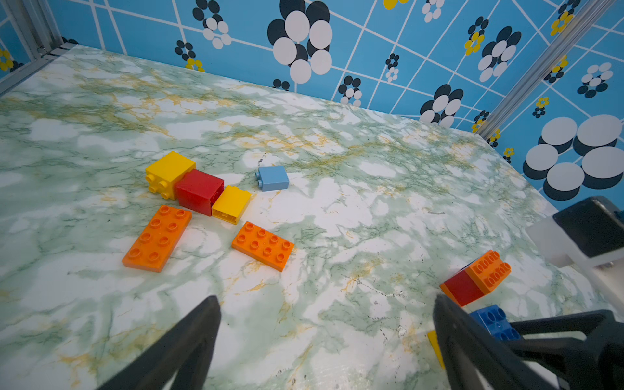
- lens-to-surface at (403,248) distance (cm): 33.1
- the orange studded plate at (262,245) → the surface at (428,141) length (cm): 56.3
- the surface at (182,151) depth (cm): 31.9
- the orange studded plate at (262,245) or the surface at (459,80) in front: orange studded plate at (262,245)
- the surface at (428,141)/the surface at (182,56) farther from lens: surface at (428,141)
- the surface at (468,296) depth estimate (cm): 27.5
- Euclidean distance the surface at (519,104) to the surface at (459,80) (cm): 27.7
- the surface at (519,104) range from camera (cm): 78.0
